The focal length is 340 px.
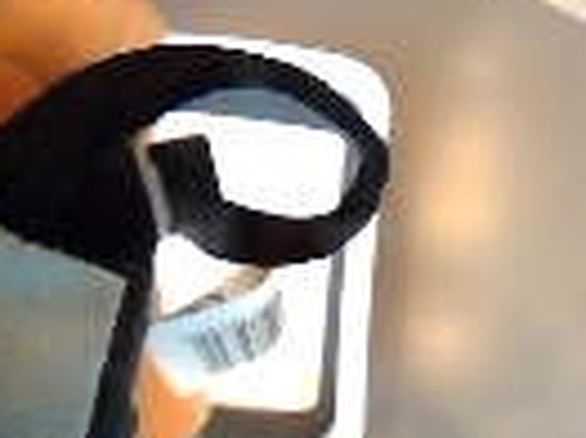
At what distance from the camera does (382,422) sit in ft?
1.100

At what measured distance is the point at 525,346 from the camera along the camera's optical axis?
1.094 feet

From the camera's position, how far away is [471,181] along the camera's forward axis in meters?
0.396

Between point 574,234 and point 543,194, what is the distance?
7.8 cm

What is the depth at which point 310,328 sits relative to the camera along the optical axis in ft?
1.168

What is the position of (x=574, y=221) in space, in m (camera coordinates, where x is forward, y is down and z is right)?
(0.366, -0.010, 0.390)

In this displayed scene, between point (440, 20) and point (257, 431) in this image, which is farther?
point (440, 20)

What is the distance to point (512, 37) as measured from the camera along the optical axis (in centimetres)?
45.6

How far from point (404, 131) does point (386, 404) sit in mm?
339

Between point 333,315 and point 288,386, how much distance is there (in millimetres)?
94

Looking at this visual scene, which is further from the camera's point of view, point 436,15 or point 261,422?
point 436,15

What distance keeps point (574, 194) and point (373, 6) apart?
428mm

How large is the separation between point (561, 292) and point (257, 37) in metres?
0.558

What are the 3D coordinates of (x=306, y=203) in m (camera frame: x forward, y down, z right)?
(0.392, -0.017, 0.014)

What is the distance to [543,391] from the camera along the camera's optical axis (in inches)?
12.34

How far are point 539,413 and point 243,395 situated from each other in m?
0.371

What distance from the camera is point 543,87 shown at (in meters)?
0.427

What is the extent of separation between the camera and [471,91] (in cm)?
43.1

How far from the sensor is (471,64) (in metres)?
0.444

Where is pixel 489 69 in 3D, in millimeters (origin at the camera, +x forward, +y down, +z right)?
(440, -244, 274)

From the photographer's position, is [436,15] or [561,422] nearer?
[561,422]
